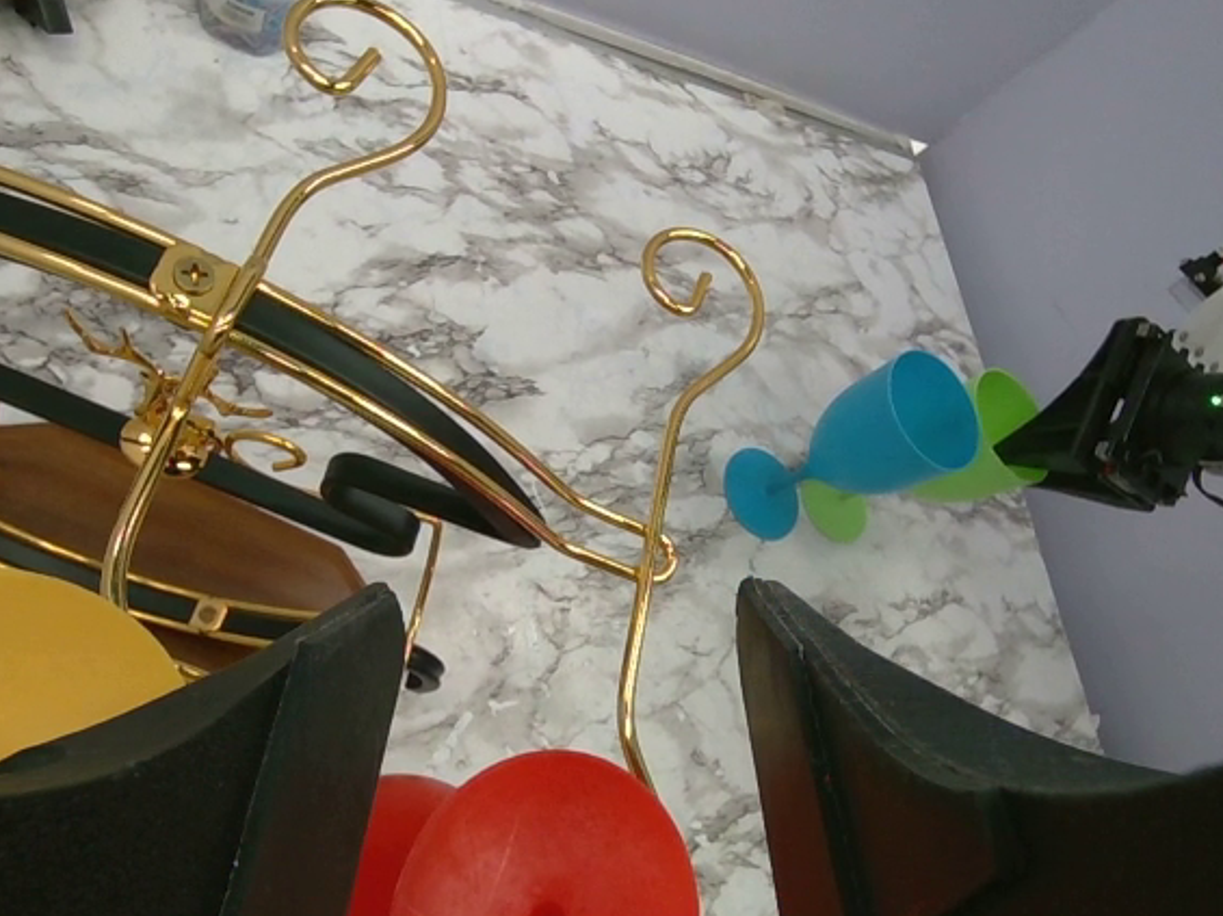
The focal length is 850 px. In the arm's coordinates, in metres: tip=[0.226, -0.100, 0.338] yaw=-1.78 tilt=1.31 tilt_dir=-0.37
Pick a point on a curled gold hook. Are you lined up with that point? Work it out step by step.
Curled gold hook: pixel (633, 652)
Where the gripper would land if lowered straight down: (233, 753)
Offset right in the picture ≈ 0.055 m
Offset up in the picture ≈ 0.007 m
Picture right, in the arm's axes = (cos(yaw), sin(yaw)) = (cos(-1.78), sin(-1.78)) = (-0.208, -0.978)
Picture up, in the arm's axes = (-sin(yaw), cos(yaw)) = (0.978, -0.208)
Move = offset right · picture right + offset up · picture up = 0.055 · (-0.208, -0.978) + 0.007 · (0.978, -0.208) = (-0.005, -0.055) m
New position = tip + move = (0.226, -0.100) + (-0.005, -0.055) = (0.221, -0.155) m
Length of the move = √((-0.005)² + (-0.055)²) = 0.055 m
Lined up (within 0.02 m)? 0.055 ≥ 0.02, so no
